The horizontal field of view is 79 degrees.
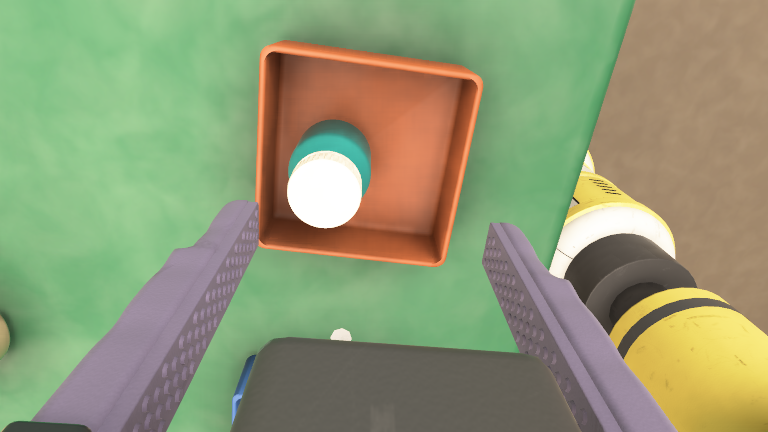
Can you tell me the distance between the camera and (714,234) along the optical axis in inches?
46.10

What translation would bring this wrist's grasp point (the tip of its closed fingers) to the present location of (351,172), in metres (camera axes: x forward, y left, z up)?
(0.029, 0.010, 0.024)

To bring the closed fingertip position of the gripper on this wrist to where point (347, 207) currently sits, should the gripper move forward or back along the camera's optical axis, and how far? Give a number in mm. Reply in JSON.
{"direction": "forward", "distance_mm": 35}

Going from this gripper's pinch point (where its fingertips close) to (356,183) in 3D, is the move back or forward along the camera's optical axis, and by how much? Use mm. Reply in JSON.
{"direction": "forward", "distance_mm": 31}

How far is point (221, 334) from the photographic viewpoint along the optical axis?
1.014 feet

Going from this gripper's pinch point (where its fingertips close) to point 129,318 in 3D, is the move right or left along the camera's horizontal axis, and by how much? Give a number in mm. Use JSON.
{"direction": "left", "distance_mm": 50}

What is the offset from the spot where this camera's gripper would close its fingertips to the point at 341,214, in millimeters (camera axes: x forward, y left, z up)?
(36, 15, 7)

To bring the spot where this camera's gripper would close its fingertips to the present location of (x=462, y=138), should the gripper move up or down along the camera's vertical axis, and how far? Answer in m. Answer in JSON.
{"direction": "up", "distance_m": 0.044}

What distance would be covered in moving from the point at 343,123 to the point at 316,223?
6.3cm

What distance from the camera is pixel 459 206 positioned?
0.906 feet

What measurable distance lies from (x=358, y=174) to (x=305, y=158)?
0.94 inches

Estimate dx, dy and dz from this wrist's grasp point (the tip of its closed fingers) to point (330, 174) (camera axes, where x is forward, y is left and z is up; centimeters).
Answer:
(2.9, 1.9, 2.4)

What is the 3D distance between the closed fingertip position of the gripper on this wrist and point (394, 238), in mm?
100

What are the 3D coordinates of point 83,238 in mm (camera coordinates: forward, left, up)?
(279, 178, -13)

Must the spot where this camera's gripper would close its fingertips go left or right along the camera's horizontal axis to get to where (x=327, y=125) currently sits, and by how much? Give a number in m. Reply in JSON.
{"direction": "left", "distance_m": 0.024}

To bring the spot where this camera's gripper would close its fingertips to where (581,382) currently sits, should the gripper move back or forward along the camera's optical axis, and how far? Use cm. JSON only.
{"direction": "back", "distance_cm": 7.3}

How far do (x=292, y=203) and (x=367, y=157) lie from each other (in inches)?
1.78

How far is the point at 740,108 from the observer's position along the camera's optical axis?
1.04 metres

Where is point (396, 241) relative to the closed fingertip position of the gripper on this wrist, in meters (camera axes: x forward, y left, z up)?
(0.096, -0.011, -0.008)

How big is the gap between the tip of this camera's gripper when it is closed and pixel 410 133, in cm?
10.1
